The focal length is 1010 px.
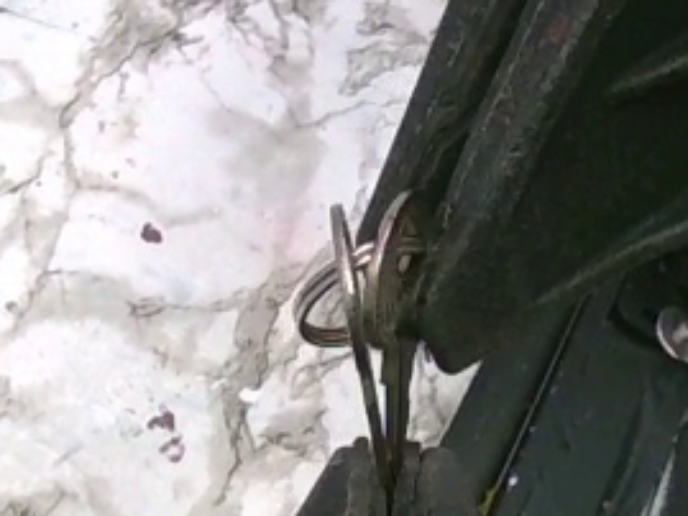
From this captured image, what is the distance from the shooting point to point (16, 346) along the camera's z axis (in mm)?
366

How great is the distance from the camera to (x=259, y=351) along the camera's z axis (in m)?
0.392

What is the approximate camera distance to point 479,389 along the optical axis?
0.412m

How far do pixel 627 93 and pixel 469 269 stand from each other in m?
0.026

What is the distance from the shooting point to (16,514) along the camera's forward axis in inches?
13.20

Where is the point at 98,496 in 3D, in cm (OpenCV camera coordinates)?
(-8.3, 8.2, 34.5)

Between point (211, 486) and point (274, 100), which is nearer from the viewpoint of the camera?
point (211, 486)

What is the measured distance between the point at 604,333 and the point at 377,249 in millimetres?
342

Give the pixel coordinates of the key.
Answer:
(379, 389)

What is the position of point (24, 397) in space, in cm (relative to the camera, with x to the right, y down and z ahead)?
(-11.0, 4.9, 35.7)

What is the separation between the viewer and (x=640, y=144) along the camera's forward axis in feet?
0.379

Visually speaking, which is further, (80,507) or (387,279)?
(80,507)

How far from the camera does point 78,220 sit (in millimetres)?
400

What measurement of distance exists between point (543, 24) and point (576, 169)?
0.054 feet

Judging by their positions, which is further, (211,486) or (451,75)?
(211,486)

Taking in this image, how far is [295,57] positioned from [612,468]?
0.771 feet

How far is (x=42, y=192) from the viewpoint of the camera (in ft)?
1.320

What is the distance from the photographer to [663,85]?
0.369 feet
